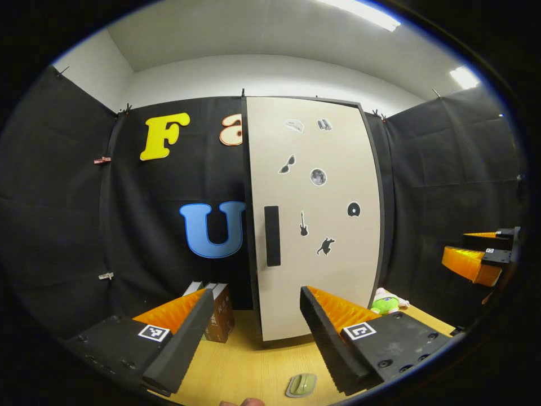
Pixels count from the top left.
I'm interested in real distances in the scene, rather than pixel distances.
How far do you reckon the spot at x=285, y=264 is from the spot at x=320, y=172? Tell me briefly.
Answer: Around 252mm, point to point.
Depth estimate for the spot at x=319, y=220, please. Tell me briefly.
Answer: That's 400mm.
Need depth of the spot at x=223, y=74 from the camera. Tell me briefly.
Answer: The spot at x=223, y=74 sits about 889mm away.
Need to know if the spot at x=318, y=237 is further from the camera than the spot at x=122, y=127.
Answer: No
